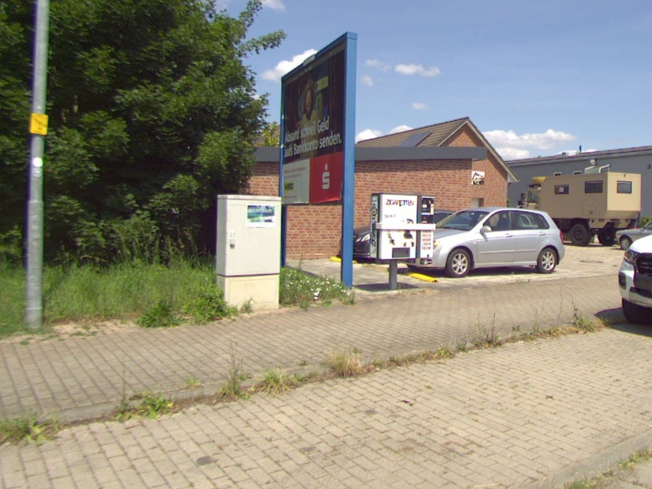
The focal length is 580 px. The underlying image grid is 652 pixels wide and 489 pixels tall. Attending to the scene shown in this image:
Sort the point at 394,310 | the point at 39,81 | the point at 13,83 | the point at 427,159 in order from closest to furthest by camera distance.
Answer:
the point at 394,310 < the point at 13,83 < the point at 39,81 < the point at 427,159

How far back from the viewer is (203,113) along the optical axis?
490 inches

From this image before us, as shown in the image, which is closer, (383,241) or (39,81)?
(383,241)

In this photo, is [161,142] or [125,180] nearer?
[161,142]

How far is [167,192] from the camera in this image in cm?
1225

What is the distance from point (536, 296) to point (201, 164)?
7052mm

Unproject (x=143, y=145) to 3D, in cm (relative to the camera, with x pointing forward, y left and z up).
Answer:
(1216, 364, 193)

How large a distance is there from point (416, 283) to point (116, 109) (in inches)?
275

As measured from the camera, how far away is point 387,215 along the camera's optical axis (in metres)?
9.11

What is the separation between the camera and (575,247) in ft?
80.1

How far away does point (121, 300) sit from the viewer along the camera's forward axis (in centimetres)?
746

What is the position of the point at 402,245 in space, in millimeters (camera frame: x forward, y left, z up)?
(9325, -1261, -12)

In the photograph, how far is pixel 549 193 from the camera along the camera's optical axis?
27540mm

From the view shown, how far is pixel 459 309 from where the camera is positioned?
7.96 meters

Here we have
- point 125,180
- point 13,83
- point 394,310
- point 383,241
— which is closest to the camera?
point 394,310

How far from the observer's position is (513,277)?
38.0ft

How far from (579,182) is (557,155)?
103 feet

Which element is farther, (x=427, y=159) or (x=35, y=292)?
(x=427, y=159)

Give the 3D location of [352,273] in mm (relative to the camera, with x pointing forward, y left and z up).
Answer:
(11895, -573, -572)

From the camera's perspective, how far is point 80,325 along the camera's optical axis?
21.5 ft

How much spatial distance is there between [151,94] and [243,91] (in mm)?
2197

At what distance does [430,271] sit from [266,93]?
18.2 feet

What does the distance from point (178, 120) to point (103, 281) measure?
468cm
